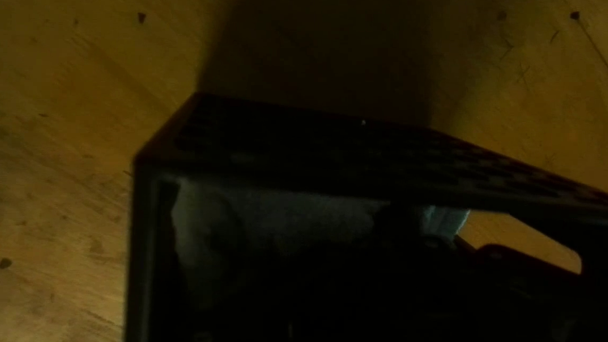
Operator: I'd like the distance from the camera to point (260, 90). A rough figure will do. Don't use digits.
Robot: two hundred four millimetres
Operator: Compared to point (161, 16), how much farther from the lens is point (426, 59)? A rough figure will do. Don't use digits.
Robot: twenty-nine millimetres
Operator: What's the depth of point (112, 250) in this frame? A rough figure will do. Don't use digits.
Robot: two hundred fifteen millimetres
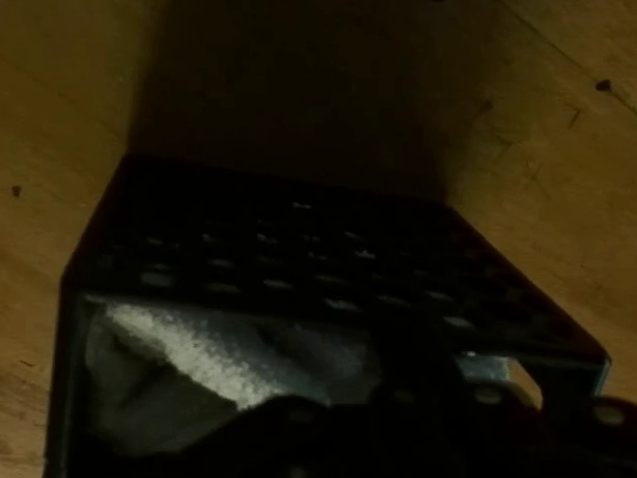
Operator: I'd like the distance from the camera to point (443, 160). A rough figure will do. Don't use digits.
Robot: three hundred four millimetres
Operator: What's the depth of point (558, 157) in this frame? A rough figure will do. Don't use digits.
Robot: three hundred eleven millimetres
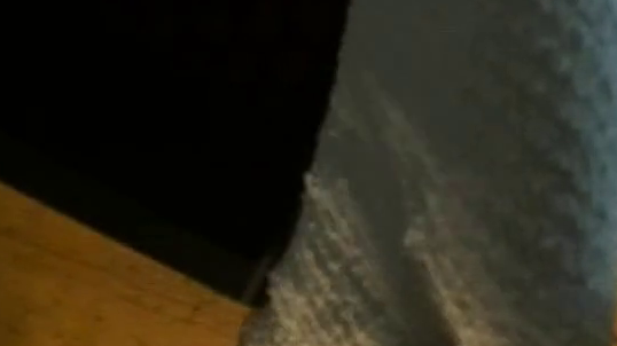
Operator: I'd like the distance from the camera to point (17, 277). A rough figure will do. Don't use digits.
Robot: three hundred thirty-seven millimetres
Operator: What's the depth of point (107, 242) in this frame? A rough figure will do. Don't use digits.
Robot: three hundred thirty millimetres
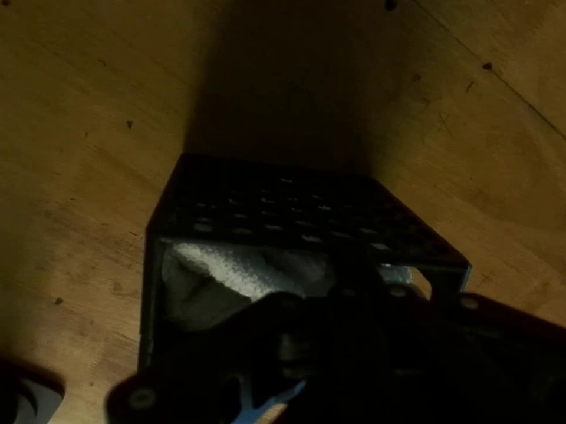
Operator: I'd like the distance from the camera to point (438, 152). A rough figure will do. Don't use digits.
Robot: three hundred seven millimetres
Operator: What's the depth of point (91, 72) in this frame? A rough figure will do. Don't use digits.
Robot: two hundred sixty-two millimetres
